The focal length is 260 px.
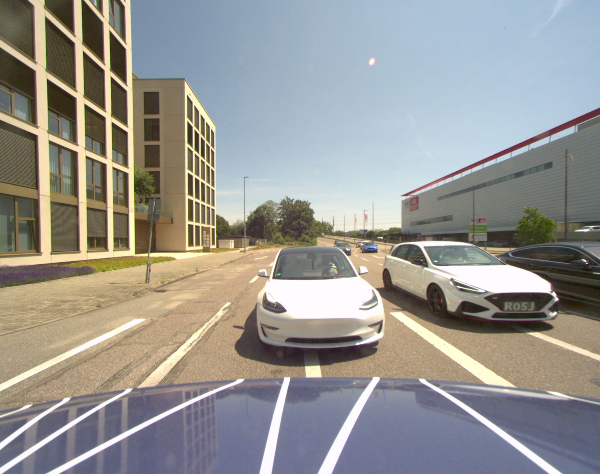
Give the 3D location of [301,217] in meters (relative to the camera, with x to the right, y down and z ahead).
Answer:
(0.21, -5.43, 77.25)

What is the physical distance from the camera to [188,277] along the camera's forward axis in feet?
41.9

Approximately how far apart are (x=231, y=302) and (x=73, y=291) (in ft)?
21.1

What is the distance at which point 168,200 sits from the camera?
3442cm

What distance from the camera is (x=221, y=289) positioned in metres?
9.65

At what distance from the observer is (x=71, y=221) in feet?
53.1

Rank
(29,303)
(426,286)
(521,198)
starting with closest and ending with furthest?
(426,286) → (29,303) → (521,198)

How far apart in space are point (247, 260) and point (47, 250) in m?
13.8

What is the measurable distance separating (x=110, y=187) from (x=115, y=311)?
16975 mm

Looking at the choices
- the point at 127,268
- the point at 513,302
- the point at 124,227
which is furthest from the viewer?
the point at 124,227

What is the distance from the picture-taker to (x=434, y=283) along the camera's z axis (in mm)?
5263

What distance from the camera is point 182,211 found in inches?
1357

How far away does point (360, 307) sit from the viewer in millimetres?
3665

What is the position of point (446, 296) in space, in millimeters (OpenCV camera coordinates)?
(2632, 1089, 4869)

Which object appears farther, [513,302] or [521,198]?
[521,198]

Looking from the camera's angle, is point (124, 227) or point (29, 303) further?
point (124, 227)

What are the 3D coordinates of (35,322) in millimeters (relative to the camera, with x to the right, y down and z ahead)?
(-6182, 1999, 5756)

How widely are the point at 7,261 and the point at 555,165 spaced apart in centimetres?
10088

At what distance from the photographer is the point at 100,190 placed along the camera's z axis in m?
22.7

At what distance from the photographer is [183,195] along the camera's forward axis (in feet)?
113

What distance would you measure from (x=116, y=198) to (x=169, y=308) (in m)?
20.6

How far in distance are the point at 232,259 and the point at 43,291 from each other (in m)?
16.3

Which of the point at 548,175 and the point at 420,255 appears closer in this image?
the point at 420,255
